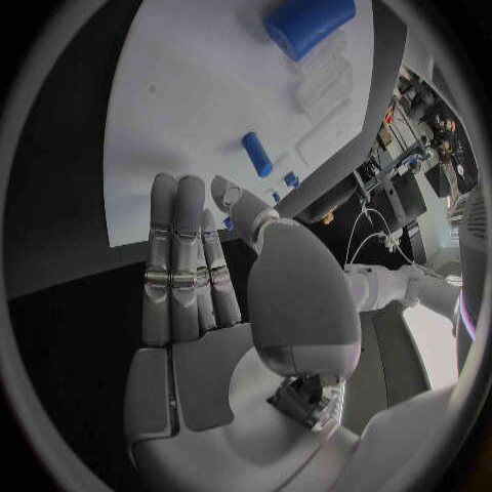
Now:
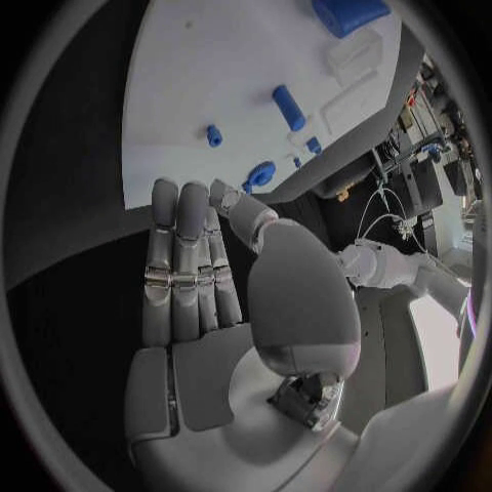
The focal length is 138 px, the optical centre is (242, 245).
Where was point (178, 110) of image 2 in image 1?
[153, 164]
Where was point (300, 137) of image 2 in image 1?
[276, 175]
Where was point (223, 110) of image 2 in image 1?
[195, 160]
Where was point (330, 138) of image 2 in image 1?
[307, 171]
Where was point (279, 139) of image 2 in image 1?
[255, 179]
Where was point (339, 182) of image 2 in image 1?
[323, 207]
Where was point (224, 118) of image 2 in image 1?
[197, 167]
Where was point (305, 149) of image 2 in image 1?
[283, 184]
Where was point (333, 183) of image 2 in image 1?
[317, 209]
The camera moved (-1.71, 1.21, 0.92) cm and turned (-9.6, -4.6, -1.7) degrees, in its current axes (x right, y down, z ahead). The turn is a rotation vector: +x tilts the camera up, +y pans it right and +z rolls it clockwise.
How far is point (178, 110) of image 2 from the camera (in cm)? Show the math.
Match in image 1: (153, 164)
Lens distortion: too large to triangulate
Estimated depth ~ 8.2 cm
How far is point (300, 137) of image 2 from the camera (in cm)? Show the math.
Match in image 1: (276, 175)
Lens distortion: too large to triangulate
Estimated depth ~ 20.1 cm
